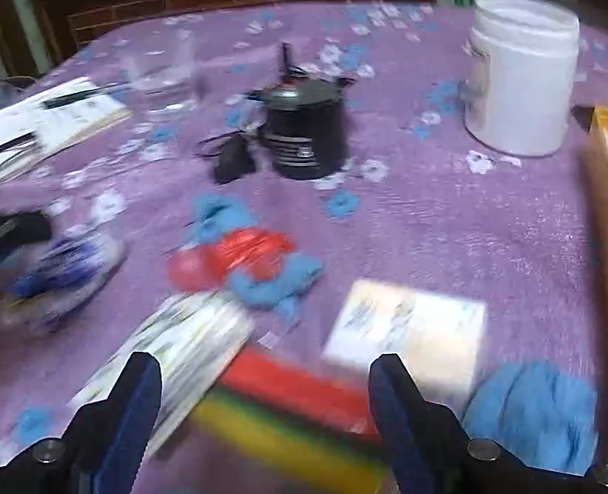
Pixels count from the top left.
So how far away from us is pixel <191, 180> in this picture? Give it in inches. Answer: 12.7
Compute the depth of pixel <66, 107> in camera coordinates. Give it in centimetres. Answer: 45.5
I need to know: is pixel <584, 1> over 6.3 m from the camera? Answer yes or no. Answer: no
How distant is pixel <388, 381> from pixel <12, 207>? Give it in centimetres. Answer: 34.8
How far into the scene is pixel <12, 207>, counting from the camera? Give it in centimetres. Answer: 32.2
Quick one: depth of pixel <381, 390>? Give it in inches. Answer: 4.2
